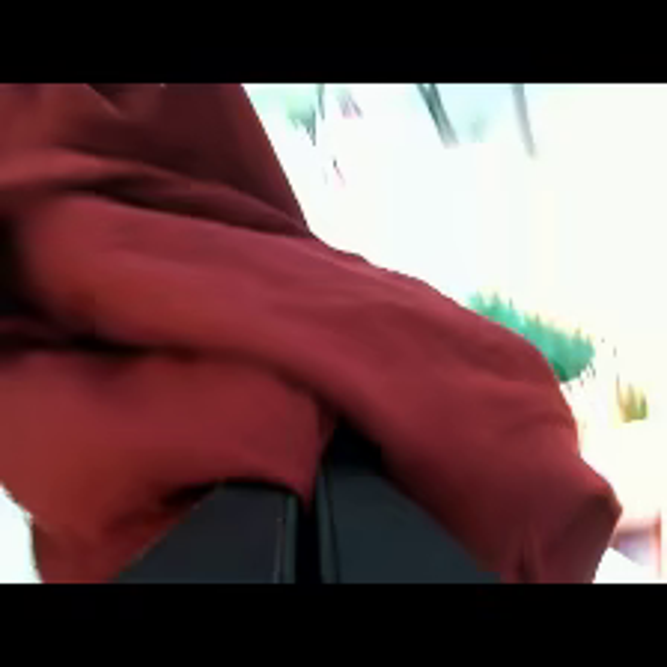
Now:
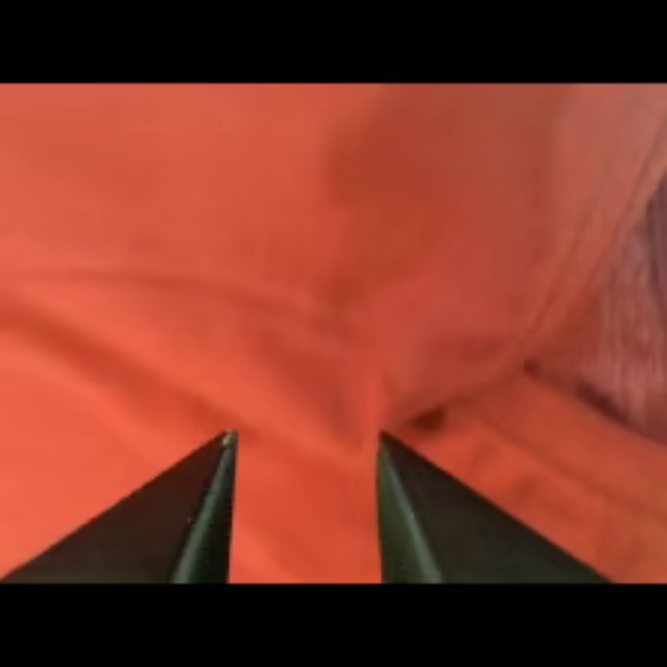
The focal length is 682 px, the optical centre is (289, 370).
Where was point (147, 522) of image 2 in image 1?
on the gripper
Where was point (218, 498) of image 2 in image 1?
on the gripper
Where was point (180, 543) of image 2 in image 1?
on the gripper
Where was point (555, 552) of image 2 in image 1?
on the gripper
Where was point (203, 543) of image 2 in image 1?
on the gripper
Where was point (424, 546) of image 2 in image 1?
on the gripper
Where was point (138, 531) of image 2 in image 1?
on the gripper
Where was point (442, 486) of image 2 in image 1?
on the gripper
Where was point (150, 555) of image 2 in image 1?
on the gripper
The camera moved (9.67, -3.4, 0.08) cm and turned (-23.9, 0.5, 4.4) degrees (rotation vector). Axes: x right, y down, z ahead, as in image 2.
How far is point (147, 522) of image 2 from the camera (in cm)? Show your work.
Match in image 1: it moves with the camera, so can't triangulate
Estimated depth ≈ 11.6 cm
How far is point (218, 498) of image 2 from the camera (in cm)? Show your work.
Match in image 1: it moves with the camera, so can't triangulate
Estimated depth ≈ 14.2 cm
